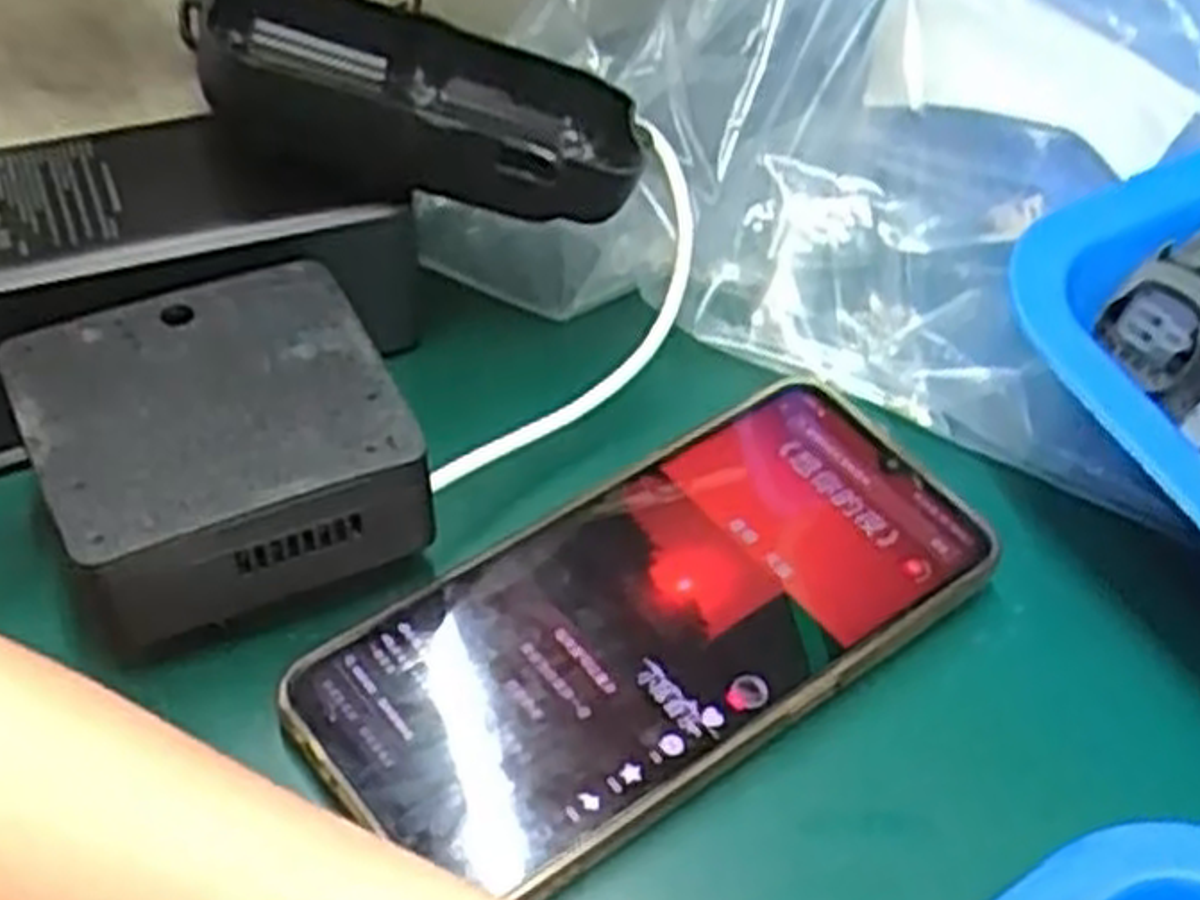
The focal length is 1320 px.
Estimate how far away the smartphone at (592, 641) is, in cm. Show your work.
Edges: (358, 824), (894, 448)
True size parallel to the image plane ≈ 15.4 cm
Size in the image = √((894 - 358)² + (824 - 448)²) = 655 px
Distance = focal length × true size / size in the image = 1320 × 15.4 / 655 = 31.0 cm
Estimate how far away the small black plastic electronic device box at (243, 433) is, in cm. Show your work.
Edges: (44, 505), (395, 385)
True size parallel to the image plane ≈ 8.5 cm
Size in the image = √((395 - 44)² + (505 - 385)²) = 371 px
Distance = focal length × true size / size in the image = 1320 × 8.5 / 371 = 30.2 cm
